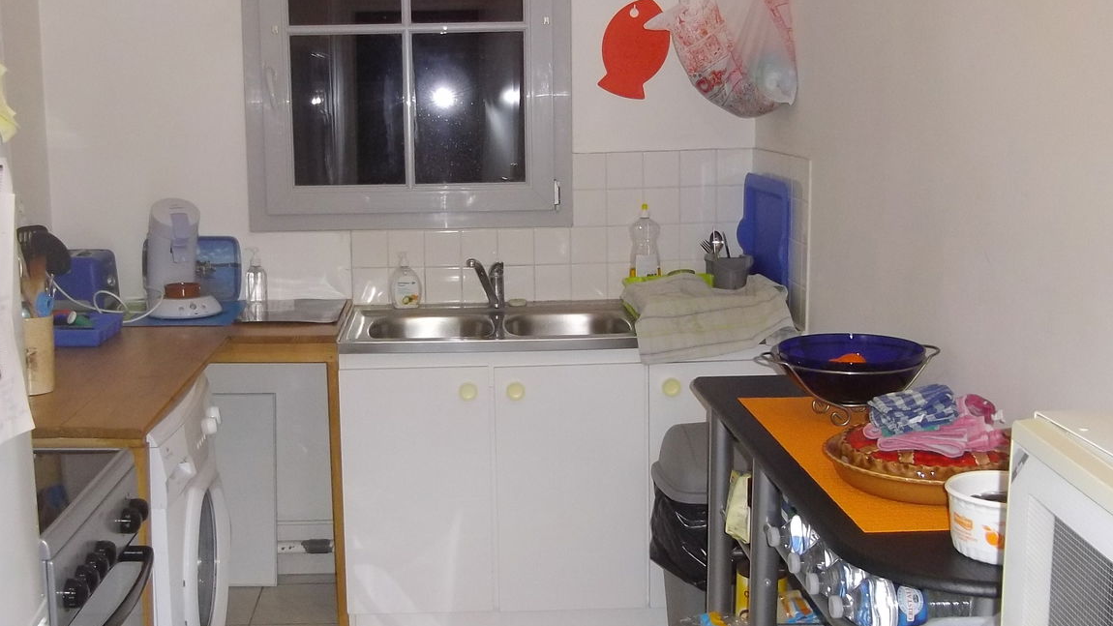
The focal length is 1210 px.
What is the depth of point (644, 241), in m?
3.565
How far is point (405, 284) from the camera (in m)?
3.567
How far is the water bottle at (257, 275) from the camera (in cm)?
357.2
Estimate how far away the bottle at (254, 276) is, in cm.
357.2
